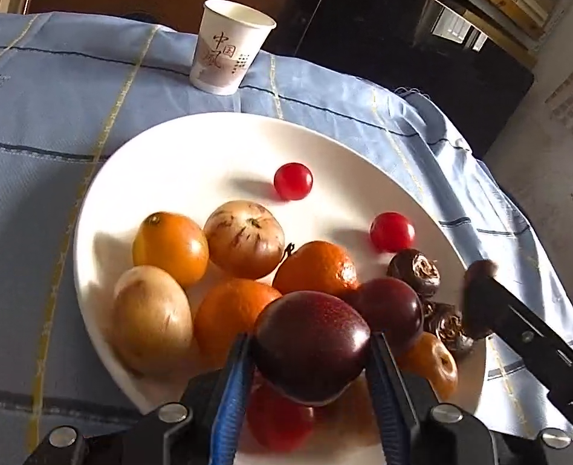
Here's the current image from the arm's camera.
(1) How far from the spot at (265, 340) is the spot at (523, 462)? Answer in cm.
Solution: 8.0
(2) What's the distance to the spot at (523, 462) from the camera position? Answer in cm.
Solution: 5.9
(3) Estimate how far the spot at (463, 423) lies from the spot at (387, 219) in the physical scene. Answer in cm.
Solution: 20.1
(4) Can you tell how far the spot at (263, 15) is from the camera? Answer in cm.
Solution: 33.6
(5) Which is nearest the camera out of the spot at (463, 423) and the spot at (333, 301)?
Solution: spot at (463, 423)
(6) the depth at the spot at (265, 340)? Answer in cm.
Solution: 11.0
